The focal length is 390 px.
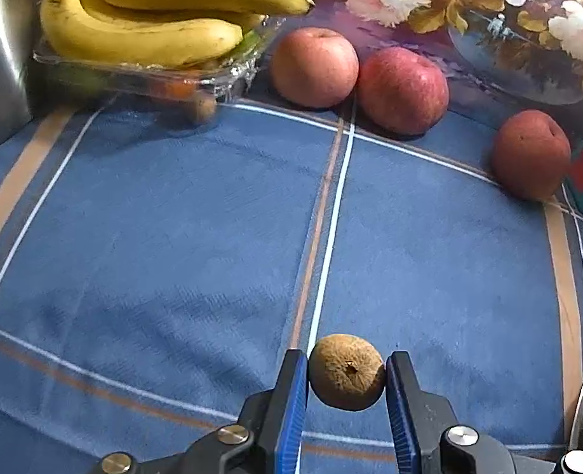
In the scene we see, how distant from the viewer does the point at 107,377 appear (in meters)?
0.185

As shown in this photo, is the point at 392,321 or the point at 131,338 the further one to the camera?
the point at 392,321

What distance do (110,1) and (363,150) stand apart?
246 mm

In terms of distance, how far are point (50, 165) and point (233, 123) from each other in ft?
0.480

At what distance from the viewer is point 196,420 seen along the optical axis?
7.17 inches

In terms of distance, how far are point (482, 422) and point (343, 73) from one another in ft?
0.897

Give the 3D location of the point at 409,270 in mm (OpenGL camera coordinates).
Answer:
(79, -23, -252)

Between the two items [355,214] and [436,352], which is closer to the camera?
[436,352]

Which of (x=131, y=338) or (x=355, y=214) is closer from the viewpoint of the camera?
(x=131, y=338)

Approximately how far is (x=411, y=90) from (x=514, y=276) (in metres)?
0.167

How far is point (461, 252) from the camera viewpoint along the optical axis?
0.875 ft

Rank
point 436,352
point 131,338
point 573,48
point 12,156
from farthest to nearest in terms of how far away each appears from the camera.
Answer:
point 573,48
point 12,156
point 436,352
point 131,338

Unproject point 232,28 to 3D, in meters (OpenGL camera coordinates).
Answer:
(-0.048, 0.154, -0.258)

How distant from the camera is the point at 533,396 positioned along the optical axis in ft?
0.702

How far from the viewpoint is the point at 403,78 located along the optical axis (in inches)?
11.07

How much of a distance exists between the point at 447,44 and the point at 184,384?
0.351 meters

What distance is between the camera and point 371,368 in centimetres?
10.9

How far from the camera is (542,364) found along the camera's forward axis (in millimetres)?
228

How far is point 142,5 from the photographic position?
25.2 cm

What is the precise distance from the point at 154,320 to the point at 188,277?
0.033 metres

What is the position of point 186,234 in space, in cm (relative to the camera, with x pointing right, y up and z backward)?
(-6.6, 0.2, -23.9)

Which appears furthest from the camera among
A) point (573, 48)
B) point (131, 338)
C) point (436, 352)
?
point (573, 48)

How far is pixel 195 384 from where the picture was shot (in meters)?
0.193
